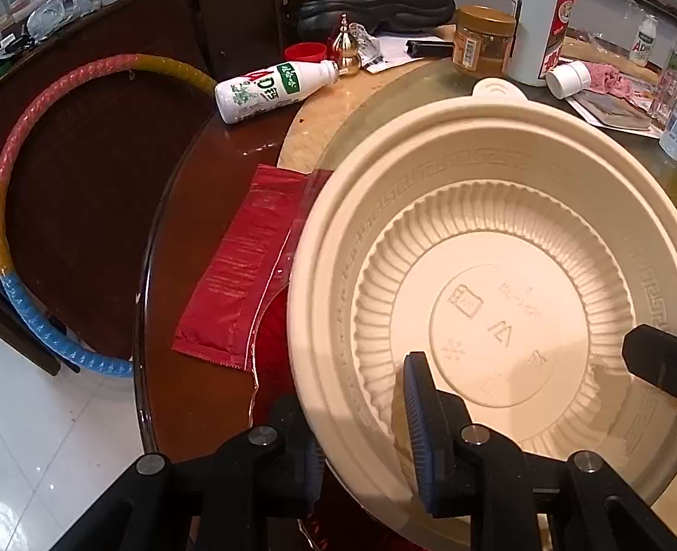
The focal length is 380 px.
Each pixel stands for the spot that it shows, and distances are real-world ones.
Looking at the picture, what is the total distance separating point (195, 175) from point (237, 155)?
0.153 ft

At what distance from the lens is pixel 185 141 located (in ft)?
3.470

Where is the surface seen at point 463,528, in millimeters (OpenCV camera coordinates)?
(28, 60, 70)

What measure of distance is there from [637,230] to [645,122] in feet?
1.349

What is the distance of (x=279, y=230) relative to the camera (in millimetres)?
275

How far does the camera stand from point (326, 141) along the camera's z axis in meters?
0.362

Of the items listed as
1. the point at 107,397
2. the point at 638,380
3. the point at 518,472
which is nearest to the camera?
the point at 518,472

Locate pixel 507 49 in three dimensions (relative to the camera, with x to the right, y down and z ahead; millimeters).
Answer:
(196, -269, 353)

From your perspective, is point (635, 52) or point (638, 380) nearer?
point (638, 380)

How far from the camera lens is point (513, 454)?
6.8cm

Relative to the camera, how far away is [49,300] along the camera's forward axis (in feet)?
2.547

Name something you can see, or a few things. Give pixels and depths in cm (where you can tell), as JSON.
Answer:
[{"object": "red packet", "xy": [246, 258], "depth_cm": 26.4}, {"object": "hoop", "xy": [21, 209]}, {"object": "large cream plastic bowl", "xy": [502, 294], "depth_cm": 13.6}]

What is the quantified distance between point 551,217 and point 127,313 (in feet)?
3.925

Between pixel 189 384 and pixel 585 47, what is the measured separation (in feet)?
2.999

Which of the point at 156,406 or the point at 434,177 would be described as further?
the point at 156,406

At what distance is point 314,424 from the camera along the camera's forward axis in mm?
79

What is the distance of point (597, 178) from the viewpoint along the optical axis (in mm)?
114

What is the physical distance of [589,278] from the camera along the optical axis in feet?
0.433
